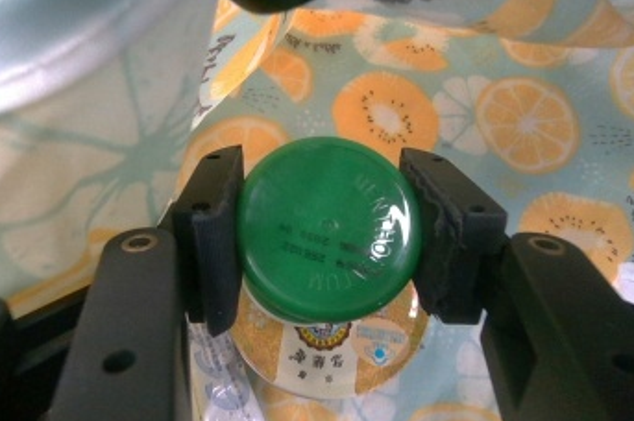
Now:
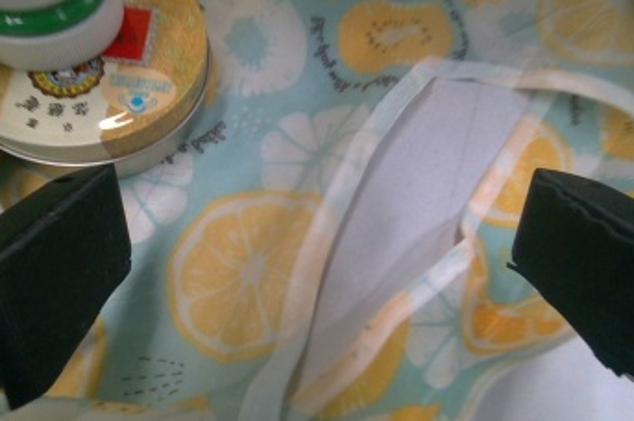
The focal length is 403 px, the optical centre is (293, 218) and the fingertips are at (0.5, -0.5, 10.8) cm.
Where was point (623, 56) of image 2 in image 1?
out of view
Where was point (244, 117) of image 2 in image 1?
[439, 326]
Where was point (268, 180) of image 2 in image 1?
[465, 393]
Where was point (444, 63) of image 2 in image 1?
[625, 267]
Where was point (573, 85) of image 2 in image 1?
out of view
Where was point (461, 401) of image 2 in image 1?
out of view
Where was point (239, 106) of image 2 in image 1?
[435, 318]
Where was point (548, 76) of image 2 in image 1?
out of view
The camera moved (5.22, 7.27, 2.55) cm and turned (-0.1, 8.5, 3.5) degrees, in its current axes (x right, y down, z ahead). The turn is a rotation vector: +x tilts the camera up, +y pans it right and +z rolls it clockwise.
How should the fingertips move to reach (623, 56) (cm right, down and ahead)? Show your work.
In image 1: out of view, so can't triangulate
Estimated depth ~ 15.2 cm
Right of the camera ~ 12.6 cm
Down from the camera ~ -6.2 cm
From the fingertips = (right, down, depth) - fingertips = (12.6, -6.2, 15.2) - (0.5, -0.5, 10.8) = (12.1, -5.7, 4.4) cm
Between the fingers? no
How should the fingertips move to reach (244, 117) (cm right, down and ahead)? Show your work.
In image 1: (439, 326)
Lens distortion: small
Corrected for the turn = (439, 326) rotated by (0.1, -8.5, -3.5) degrees = (380, 314)
Disparity in y = 314 - 117 = 197 px
Pixels from centre = 314 - 218 = 96 px
Depth = (focal length * move down - pixels from centre * move ahead) / disparity = (403 * 7.27 - 96 * 2.55) / 197 = (2929.81 - 244.8) / 197 = 2685.01 / 197 = 13.6 cm
Right of the camera = (x - centre x) * depth / focal length = (244 - 293) * 13.6 / 403 = -1.7 cm
Down from the camera = (y - centre y) * depth / focal length = (117 - 218) * 13.6 / 403 = -3.4 cm
From the fingertips = (right, down, depth) - fingertips = (-1.7, -3.4, 13.6) - (0.5, -0.5, 10.8) = (-2.2, -2.9, 2.8) cm
Between the fingers? no
